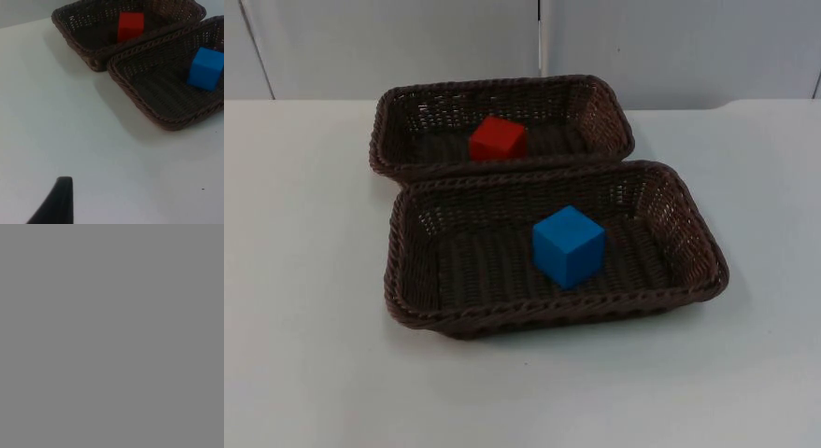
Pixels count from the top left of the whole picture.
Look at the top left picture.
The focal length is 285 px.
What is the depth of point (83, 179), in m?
0.439
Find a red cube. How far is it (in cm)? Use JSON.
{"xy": [130, 25], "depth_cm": 58.0}
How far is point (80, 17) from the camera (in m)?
0.657
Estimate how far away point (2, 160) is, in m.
0.473
